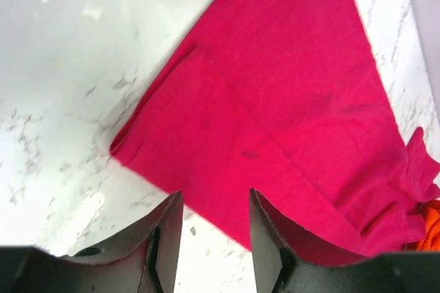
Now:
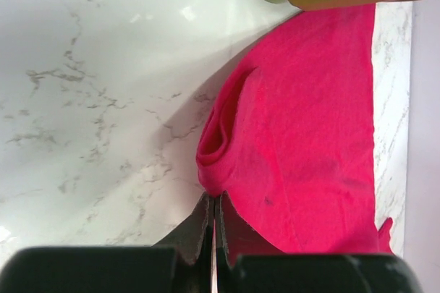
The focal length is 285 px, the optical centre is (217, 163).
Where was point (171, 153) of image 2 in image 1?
[106, 143]
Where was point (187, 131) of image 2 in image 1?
[117, 119]
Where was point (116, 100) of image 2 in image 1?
[31, 116]
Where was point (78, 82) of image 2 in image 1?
out of view
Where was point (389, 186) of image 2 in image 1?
[404, 98]
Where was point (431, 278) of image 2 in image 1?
out of view
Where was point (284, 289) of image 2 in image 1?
on the gripper
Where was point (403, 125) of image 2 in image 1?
[407, 25]
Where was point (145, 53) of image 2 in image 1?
[42, 65]
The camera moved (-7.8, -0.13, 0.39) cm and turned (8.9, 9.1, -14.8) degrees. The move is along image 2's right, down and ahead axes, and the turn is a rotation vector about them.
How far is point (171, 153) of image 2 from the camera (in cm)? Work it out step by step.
Same point in image 1: (106, 143)
Lens distortion: small
With the camera's turn undone = (106, 143) rotated by (-8.9, -9.1, 14.8) degrees = (55, 151)
Parallax in x = 55 − 171 = -116 px
Pixels from centre = 55 − 217 = -162 px
Depth = (focal length × move right − pixels from centre × move ahead) ÷ parallax = (285 × (-7.8) − (-162) × 0.39) ÷ (-116) = (-2223 − (-63.18)) ÷ (-116) = -2159.82 ÷ (-116) = 18.6 cm
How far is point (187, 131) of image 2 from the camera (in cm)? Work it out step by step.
Same point in image 1: (117, 119)
Lens distortion: small
With the camera's turn undone = (117, 119) rotated by (-8.9, -9.1, 14.8) degrees = (76, 131)
Parallax in x = 76 − 187 = -111 px
Pixels from centre = 76 − 217 = -141 px
Depth = (focal length × move right − pixels from centre × move ahead) ÷ parallax = (285 × (-7.8) − (-141) × 0.39) ÷ (-111) = (-2223 − (-54.99)) ÷ (-111) = -2168.01 ÷ (-111) = 19.5 cm
